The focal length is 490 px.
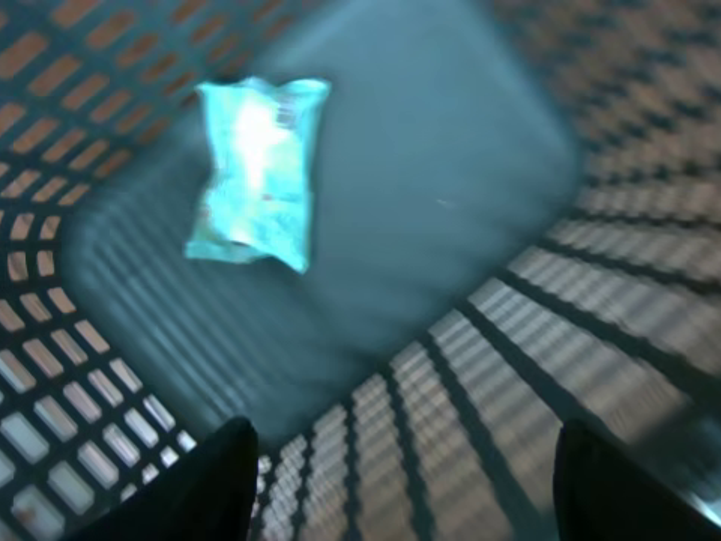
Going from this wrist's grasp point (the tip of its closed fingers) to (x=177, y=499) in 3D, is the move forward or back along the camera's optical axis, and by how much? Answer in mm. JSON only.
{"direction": "back", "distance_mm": 30}

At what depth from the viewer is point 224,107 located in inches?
12.85

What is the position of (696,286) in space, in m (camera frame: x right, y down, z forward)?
(0.124, 0.006, 0.170)

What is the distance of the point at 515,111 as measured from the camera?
348 mm

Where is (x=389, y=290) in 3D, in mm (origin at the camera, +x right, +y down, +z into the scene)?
(22, 15, 364)

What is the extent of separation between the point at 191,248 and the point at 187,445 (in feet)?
0.46

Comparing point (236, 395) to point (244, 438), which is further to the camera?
point (236, 395)

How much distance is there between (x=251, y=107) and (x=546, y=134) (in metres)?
0.21

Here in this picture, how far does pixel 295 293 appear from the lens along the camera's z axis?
36.9cm

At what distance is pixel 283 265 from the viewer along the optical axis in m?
0.37

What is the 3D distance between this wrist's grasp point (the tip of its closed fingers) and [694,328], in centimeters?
12.1

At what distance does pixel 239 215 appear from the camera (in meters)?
0.34

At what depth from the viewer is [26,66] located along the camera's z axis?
0.26 m

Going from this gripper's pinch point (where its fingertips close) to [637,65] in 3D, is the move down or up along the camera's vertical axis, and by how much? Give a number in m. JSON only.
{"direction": "up", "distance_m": 0.146}

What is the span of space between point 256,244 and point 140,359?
0.12m

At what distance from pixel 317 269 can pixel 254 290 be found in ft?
0.16

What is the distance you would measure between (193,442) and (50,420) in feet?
0.34

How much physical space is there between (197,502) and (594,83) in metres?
0.32

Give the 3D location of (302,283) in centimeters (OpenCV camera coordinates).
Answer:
(-4.2, 1.0, 36.8)

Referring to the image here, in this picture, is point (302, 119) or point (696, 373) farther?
point (302, 119)

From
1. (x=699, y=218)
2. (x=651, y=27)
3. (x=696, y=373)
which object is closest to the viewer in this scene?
(x=696, y=373)

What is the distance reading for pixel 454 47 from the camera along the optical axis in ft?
1.14

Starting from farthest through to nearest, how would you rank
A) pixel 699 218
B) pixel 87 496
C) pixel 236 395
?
pixel 236 395, pixel 87 496, pixel 699 218

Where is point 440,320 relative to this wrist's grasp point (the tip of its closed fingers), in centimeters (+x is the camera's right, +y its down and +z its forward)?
(5.1, 0.2, 25.3)

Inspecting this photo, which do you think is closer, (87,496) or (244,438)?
(244,438)

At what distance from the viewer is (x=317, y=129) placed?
357mm

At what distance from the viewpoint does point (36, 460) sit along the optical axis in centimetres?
25.5
